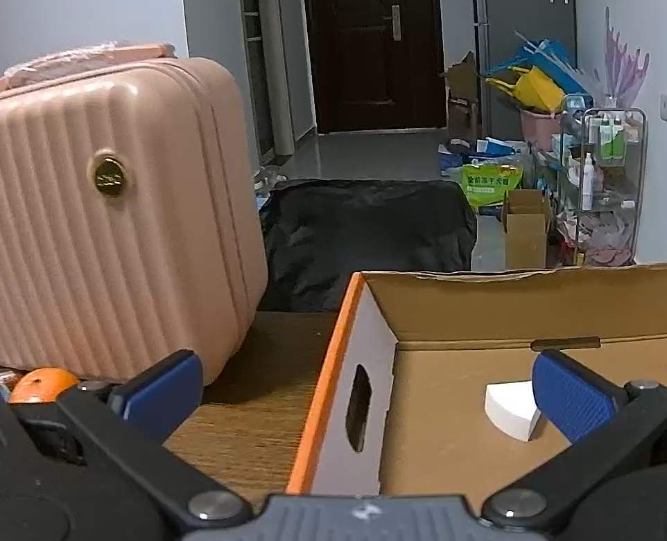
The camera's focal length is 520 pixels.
Between the point at (558, 303) and the point at (5, 244), what's the distance (cm)?
42.0 cm
What depth would a depth sensor at the camera report for the point at (656, 216) (cm)?
155.7 cm
How much more depth does the point at (500, 136) have than the point at (558, 303) (cm)?
233.5 cm
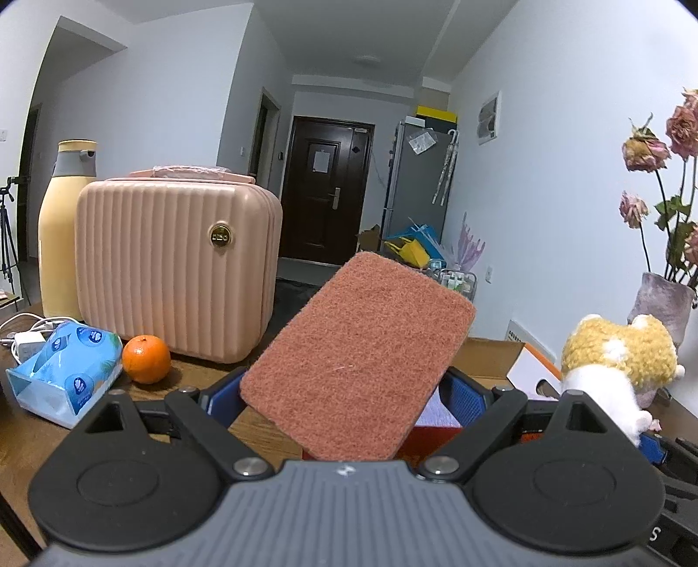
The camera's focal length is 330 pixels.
Between the point at (437, 134) and the point at (169, 404), what's the distance (cm)?
308.8 cm
What depth would a depth sensor at the camera report for the point at (252, 317) (cm)?
40.1 cm
How much more depth does the point at (296, 222) have than the point at (140, 146) (cm)?
242.1 cm
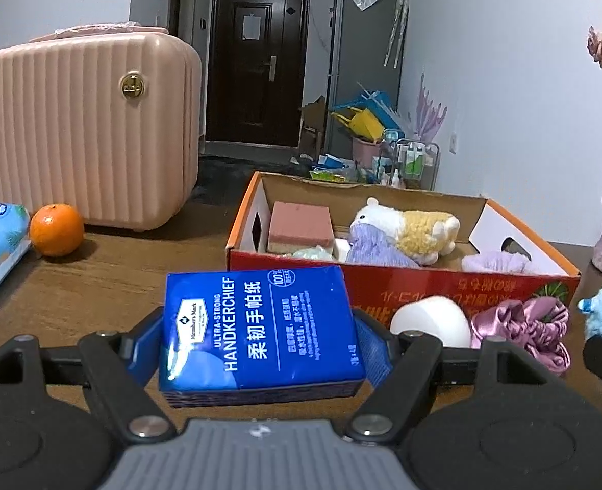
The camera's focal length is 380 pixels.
Between the point at (24, 88) and the point at (74, 11), what's the distance (cm)?
257.1 cm
What depth would a depth sensor at the camera report for the point at (98, 370) (cm)?
7.7 cm
How much more depth does the point at (6, 23) have than the point at (24, 88) (cm)?
162.2 cm
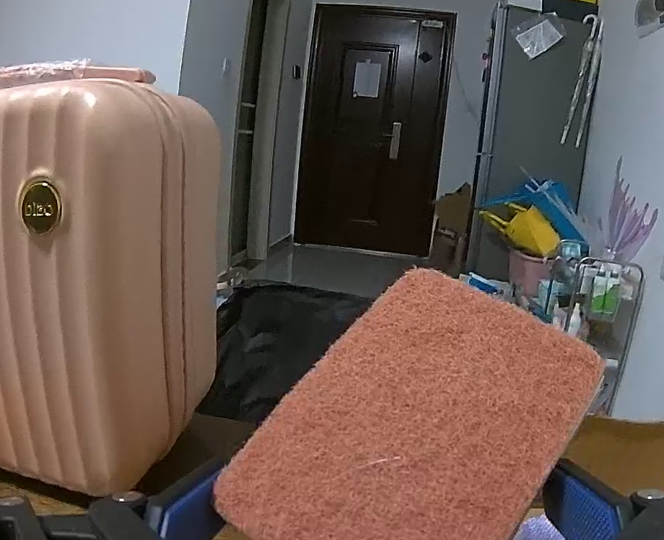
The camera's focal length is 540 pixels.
Between the point at (416, 164) and the point at (220, 76), what's the distance (cm)?
209.5 cm
What depth would a depth sensor at the camera report for the point at (416, 164) (cm)?
448.1 cm
How much more depth does the point at (304, 34) have than the point at (220, 76) (cm)?
141.2 cm
